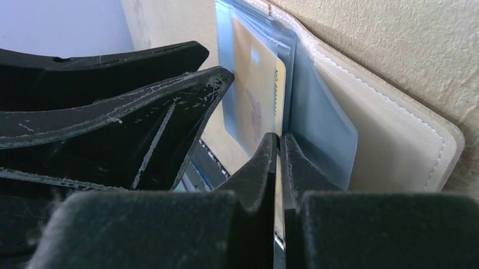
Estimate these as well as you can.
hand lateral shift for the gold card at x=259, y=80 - left 1.0 cm
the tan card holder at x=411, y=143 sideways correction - right 4.1 cm
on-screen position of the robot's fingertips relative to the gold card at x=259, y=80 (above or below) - below
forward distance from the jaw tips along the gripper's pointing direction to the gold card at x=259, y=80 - 2.3 cm
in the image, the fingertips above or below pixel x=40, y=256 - above
